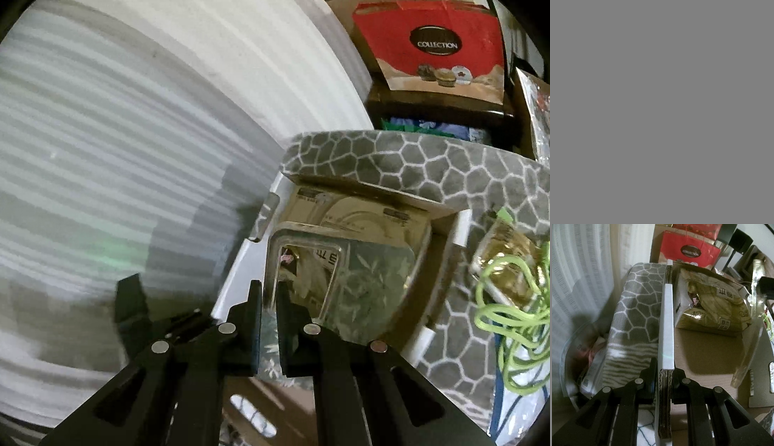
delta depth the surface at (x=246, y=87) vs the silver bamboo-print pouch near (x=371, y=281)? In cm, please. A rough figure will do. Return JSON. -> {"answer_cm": 13}
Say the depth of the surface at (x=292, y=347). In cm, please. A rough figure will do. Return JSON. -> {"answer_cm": 7}
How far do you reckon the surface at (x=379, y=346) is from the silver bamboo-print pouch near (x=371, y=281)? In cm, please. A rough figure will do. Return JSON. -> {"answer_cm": 7}
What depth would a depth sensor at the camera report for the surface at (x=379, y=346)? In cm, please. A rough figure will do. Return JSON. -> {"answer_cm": 7}
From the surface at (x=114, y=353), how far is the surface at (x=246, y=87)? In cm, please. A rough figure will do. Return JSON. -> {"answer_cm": 65}
